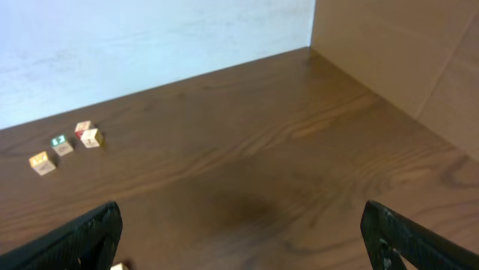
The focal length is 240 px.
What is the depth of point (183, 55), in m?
0.669
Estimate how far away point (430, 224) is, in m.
0.375
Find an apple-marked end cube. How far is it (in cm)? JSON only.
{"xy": [92, 137], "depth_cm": 53.0}
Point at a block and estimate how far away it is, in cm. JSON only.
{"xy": [42, 164], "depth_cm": 48.7}
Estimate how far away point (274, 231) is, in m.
0.385
